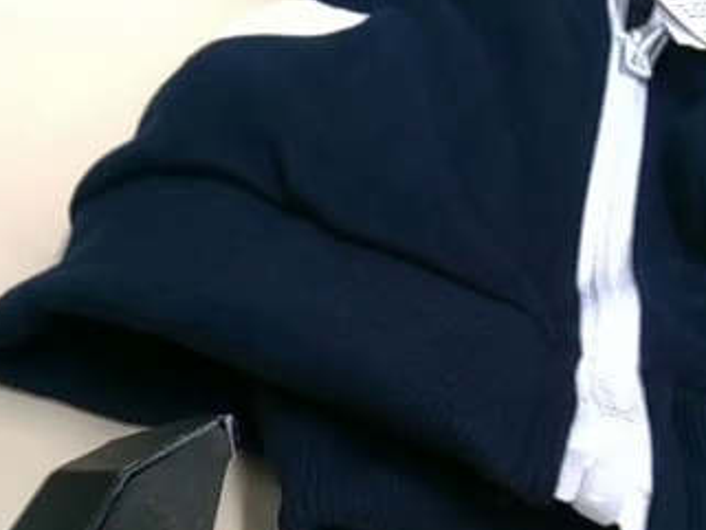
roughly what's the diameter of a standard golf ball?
About 43 mm

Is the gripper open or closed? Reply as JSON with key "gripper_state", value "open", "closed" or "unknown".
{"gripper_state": "unknown"}

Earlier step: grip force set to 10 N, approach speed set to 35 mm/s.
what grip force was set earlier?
10 N

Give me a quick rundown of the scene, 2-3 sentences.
A dark navy zip-up garment with ribbed edging lies folded on a pale, cream-coloured surface. A white zipper runs down its right side, with part of a white printed tag at the top right corner. A dark, angular piece that looks like a gripper finger pokes in at the bottom left.

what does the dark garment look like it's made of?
It looks like a soft knit fabric, with ribbing along the edge.

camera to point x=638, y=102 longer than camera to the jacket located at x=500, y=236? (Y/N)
Y.

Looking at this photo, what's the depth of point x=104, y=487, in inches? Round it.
Approx. 3 in.

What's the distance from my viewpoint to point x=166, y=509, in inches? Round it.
Approx. 3 in.

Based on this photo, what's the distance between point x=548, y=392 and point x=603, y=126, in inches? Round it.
Approx. 4 in.

